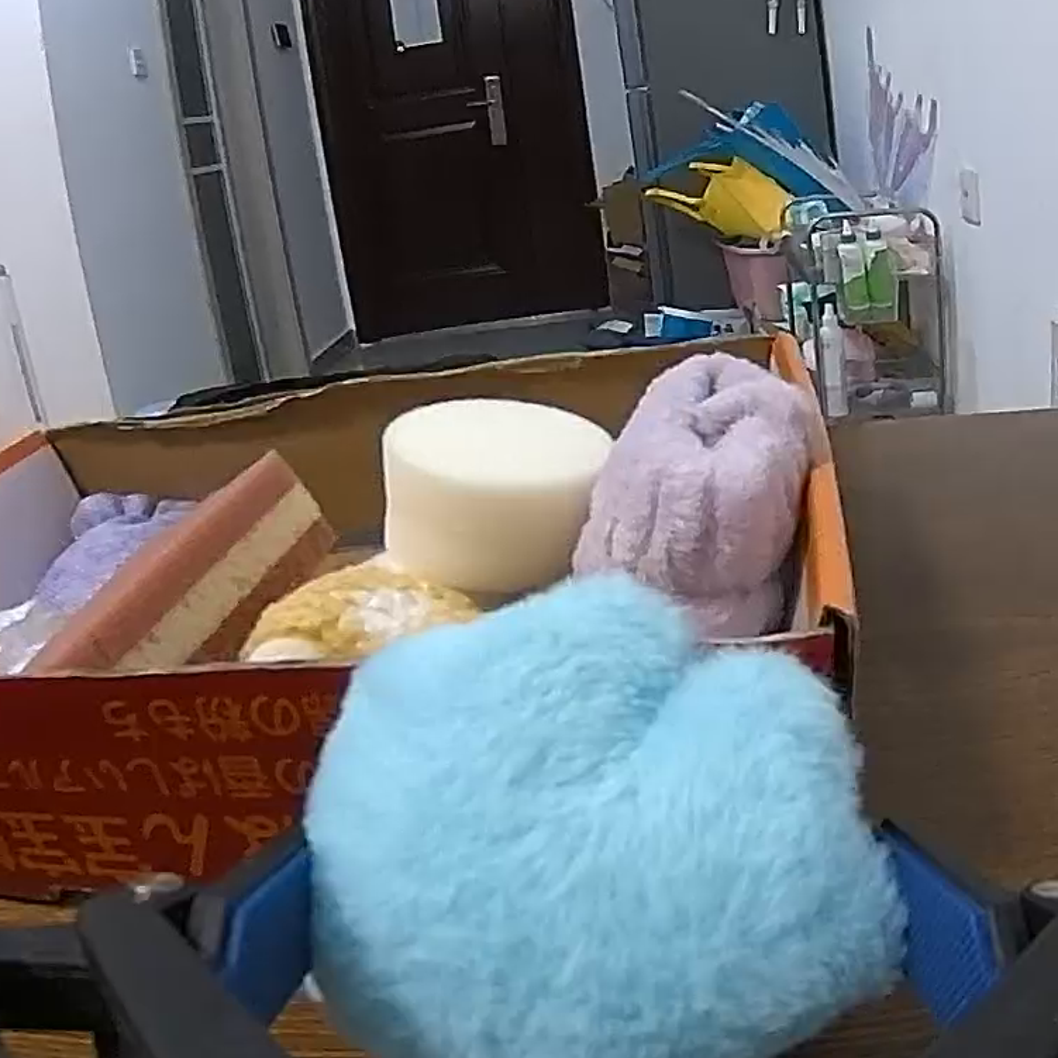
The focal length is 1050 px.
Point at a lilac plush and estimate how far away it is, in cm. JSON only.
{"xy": [696, 502], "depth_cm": 21.0}
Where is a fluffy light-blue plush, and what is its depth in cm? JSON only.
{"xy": [595, 858], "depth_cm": 11.7}
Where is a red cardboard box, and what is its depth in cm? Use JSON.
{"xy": [31, 788], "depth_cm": 21.4}
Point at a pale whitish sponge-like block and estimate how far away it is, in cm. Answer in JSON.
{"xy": [485, 476], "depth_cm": 25.6}
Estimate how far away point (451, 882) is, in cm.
11.5
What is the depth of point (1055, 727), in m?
0.26
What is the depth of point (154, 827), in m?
0.21
